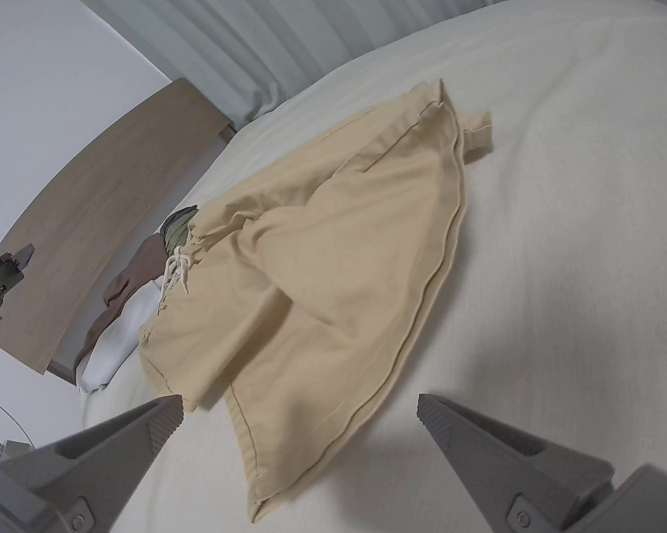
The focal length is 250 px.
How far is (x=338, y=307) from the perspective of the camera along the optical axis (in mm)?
155

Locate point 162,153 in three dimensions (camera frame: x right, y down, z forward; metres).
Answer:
(-0.783, -0.539, 0.951)

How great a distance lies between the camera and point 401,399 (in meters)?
0.12

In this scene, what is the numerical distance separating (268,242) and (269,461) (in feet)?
0.55

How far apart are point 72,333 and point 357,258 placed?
106.7 centimetres

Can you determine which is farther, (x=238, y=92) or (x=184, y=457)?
(x=238, y=92)

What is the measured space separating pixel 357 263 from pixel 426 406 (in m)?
0.09

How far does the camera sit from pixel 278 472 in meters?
0.12

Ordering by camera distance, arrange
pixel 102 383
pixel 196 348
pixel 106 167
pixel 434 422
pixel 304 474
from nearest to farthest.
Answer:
pixel 434 422 → pixel 304 474 → pixel 196 348 → pixel 102 383 → pixel 106 167

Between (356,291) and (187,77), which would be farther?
(187,77)

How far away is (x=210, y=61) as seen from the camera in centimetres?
95.3

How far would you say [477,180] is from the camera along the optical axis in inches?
6.55

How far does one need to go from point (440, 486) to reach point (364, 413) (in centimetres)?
5.1

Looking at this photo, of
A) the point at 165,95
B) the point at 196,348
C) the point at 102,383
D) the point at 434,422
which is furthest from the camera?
the point at 165,95

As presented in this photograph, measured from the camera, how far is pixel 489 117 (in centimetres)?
15.5

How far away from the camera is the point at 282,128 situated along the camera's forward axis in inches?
26.19

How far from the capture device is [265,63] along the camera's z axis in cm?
97.7

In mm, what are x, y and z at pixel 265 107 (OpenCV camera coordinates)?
(-333, -839, 1163)

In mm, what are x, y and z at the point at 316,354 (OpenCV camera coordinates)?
(-10, 57, 159)

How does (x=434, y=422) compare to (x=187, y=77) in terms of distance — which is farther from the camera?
(x=187, y=77)

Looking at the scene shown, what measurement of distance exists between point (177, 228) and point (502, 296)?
588 millimetres

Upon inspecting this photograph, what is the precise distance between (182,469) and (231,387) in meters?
0.09

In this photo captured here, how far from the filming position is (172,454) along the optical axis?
165mm
